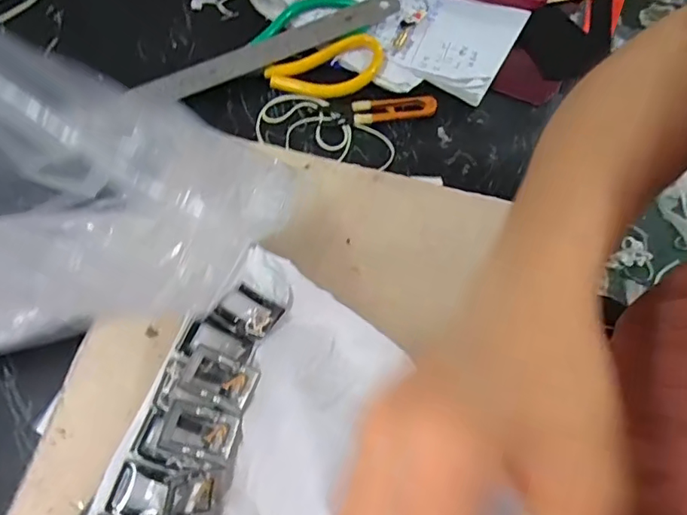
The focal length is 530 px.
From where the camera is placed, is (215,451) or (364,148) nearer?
(215,451)

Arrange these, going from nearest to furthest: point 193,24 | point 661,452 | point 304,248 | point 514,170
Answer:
point 661,452
point 304,248
point 514,170
point 193,24

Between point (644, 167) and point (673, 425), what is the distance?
0.108m

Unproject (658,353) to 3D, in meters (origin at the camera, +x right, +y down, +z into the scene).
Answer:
(0.142, 0.043, 0.240)

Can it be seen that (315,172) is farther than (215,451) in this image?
Yes

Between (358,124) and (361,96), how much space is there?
0.027 m

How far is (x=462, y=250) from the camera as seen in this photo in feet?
1.238

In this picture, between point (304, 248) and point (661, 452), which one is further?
point (304, 248)

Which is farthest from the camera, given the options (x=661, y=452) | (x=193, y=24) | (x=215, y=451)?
(x=193, y=24)

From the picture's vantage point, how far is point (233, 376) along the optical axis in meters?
0.324

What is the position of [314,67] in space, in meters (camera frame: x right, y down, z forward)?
(-0.026, -0.168, 0.472)

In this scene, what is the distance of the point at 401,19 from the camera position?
49.5 cm

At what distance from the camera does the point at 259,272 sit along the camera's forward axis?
1.070 feet

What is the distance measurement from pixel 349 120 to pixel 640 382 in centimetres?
31.1

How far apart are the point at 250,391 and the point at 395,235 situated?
150 millimetres

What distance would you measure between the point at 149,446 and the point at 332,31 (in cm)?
37.3

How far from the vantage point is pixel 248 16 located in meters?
0.512

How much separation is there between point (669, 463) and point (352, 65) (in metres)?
0.387

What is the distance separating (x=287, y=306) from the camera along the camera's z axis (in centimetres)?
33.1

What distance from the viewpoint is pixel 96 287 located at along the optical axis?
0.377 m

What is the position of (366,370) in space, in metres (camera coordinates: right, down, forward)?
(0.012, 0.058, 0.274)

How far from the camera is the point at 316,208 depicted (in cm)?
39.3

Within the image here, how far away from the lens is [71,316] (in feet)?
1.222
